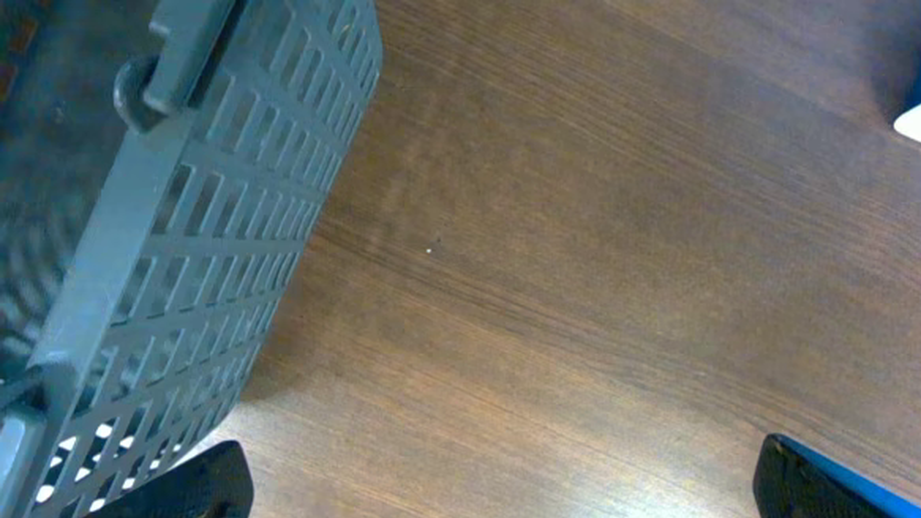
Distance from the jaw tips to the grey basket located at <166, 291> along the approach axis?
Roughly 11.8 cm.
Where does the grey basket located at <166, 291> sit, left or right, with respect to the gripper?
Left.
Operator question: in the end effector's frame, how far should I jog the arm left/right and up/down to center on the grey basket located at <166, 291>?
Left 14.1 cm, down 2.3 cm.
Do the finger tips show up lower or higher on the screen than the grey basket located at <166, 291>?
Lower.
